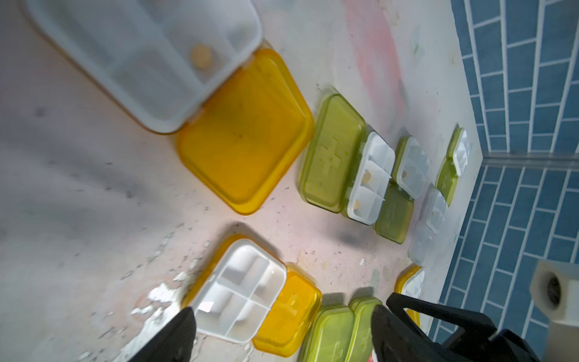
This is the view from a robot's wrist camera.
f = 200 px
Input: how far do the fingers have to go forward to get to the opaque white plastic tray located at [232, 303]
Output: About 4.7 centimeters
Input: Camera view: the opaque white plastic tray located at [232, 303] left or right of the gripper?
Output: Left
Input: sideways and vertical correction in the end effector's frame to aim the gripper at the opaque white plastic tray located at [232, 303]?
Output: 4.1 centimeters left, then 6.0 centimeters down
